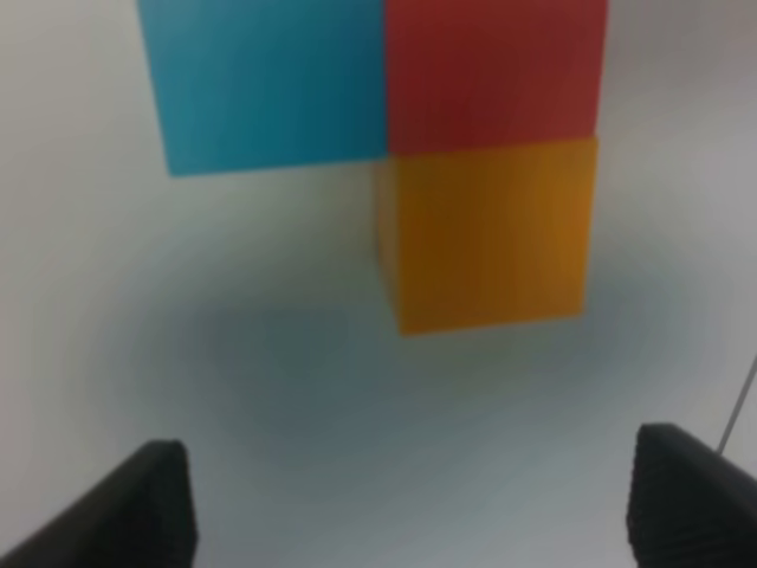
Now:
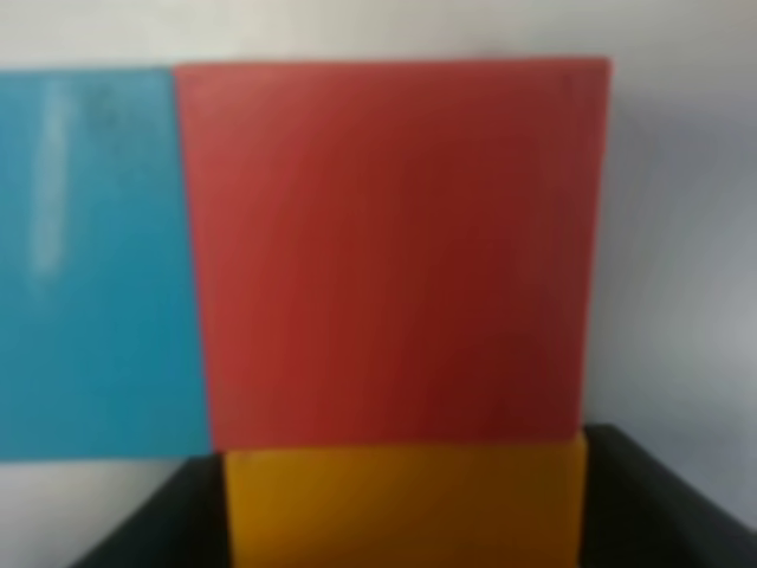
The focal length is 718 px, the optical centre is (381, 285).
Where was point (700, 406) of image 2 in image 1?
[646, 158]
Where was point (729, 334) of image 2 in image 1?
[664, 104]
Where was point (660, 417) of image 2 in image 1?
[619, 167]
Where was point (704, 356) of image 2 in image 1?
[648, 121]
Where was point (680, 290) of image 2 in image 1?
[633, 73]
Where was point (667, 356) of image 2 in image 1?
[624, 123]
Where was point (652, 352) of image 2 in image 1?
[614, 120]
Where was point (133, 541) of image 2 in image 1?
on the gripper
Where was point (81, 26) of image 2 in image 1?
out of view
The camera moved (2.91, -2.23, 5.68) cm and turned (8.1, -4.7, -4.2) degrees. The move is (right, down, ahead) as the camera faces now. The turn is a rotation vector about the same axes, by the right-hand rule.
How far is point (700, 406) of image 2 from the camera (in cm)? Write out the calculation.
In image 1: (646, 158)
Lens distortion: small
With the camera's turn undone = (646, 158) rotated by (-8.1, 4.7, 4.2) degrees = (716, 280)
Disparity in y = 280 − 406 = -126 px
Pixels from centre = 280 − 285 = -5 px
Depth = (focal length × move down − pixels from centre × move ahead) / disparity = (718 × (-2.23) − (-5) × 5.68) / (-126) = (-1601.14 − (-28.4)) / (-126) = -1572.74 / (-126) = 12.5 cm
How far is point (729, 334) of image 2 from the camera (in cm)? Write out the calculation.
In image 1: (664, 104)
Lens distortion: small
With the camera's turn undone = (664, 104) rotated by (-8.1, 4.7, 4.2) degrees = (736, 228)
Disparity in y = 228 − 334 = -106 px
Pixels from centre = 228 − 285 = -57 px
Depth = (focal length × move down − pixels from centre × move ahead) / disparity = (718 × (-2.23) − (-57) × 5.68) / (-106) = (-1601.14 − (-323.76)) / (-106) = -1277.38 / (-106) = 12.1 cm
